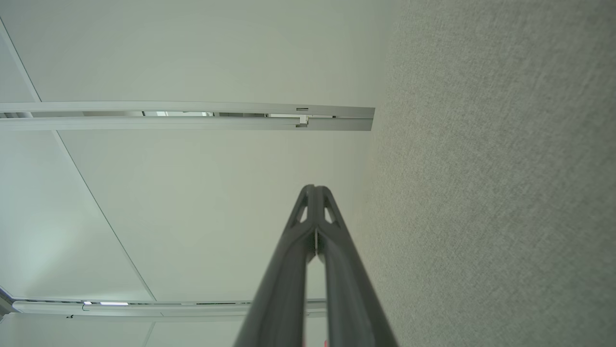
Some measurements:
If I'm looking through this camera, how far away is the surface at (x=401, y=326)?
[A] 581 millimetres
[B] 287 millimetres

B

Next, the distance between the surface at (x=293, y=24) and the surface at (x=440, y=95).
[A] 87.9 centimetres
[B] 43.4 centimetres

B

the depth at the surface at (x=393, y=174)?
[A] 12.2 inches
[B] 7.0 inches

A

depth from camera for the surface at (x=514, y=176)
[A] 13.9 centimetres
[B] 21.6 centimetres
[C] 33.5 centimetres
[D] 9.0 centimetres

A

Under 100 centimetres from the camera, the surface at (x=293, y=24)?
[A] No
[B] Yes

B

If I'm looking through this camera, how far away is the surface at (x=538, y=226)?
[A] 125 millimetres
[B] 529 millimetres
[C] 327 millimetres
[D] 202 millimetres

A

